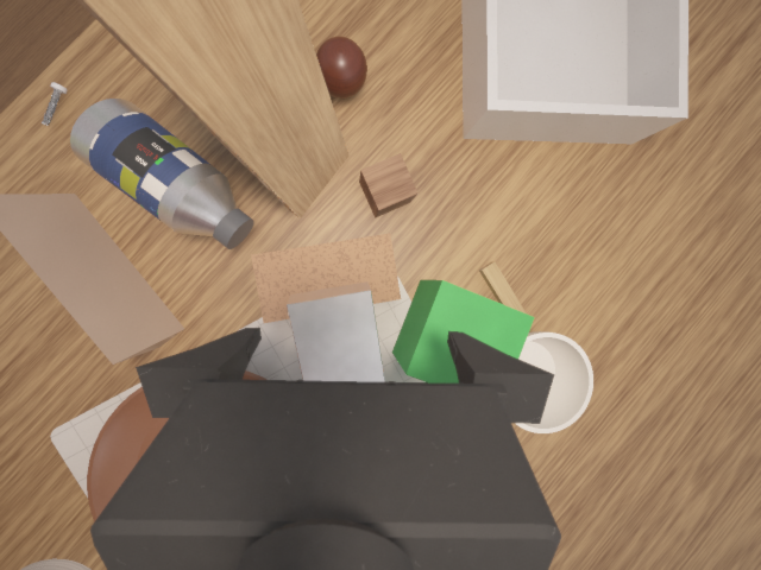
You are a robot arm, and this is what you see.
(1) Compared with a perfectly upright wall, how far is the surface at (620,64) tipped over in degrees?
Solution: 90
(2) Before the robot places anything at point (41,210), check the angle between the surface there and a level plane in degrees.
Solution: 66
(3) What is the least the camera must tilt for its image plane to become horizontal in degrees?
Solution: 6
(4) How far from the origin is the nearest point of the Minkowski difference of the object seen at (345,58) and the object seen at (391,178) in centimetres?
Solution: 6.3
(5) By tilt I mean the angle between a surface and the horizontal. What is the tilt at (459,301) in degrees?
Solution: 0
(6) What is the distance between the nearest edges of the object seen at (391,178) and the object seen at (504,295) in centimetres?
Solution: 8.9
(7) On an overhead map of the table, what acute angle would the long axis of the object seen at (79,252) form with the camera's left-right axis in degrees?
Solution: 53
